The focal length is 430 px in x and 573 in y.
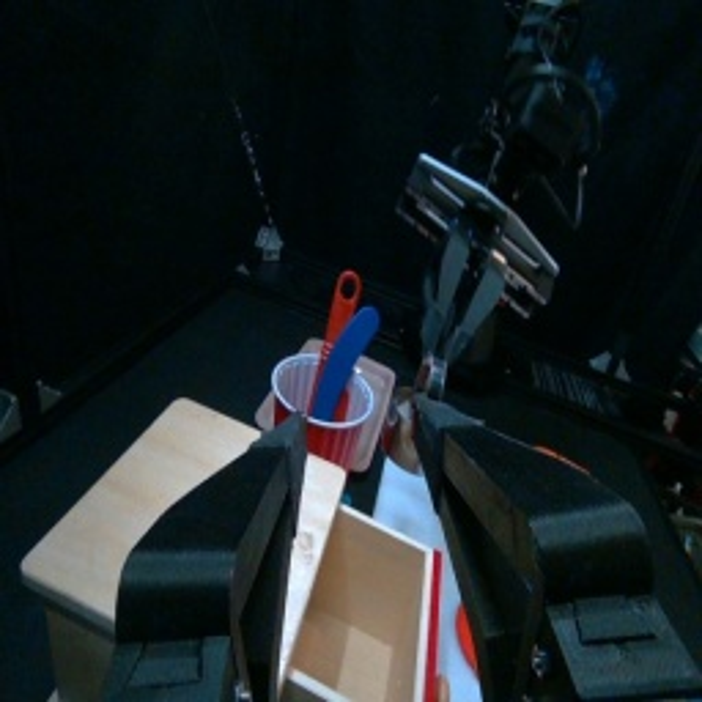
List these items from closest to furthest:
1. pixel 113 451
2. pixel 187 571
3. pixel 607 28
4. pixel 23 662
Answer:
1. pixel 187 571
2. pixel 23 662
3. pixel 113 451
4. pixel 607 28

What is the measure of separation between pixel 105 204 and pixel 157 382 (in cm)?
15.6

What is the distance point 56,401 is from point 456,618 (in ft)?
1.342

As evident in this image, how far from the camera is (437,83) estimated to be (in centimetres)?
74.7

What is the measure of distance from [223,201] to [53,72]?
0.304m

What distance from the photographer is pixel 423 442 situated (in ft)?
0.444

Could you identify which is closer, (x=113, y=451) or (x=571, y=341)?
(x=113, y=451)

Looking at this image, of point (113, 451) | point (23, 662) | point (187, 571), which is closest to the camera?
point (187, 571)

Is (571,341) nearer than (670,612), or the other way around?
(670,612)

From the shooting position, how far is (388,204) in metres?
0.826

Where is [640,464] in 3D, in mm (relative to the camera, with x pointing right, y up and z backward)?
(398, -112, -589)

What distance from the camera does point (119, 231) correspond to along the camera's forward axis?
485 mm

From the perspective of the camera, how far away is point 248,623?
0.333 ft

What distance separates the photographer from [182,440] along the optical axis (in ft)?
0.951

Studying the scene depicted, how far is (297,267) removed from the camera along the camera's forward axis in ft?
2.683

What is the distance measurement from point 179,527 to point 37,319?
16.86 inches

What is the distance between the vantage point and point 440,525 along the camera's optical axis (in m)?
0.426

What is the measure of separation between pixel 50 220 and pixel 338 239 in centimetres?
53.7

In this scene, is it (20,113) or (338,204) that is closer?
(20,113)

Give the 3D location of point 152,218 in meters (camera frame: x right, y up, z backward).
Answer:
(-0.251, 0.130, -0.530)

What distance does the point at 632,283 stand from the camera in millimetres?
724

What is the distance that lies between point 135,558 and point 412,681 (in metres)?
0.197

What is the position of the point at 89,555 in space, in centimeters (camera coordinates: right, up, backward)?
(-13.8, -7.7, -22.0)
